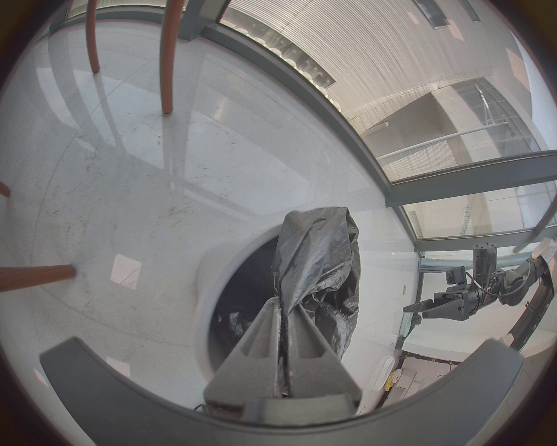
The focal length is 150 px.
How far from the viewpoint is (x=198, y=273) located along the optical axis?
29.6 centimetres
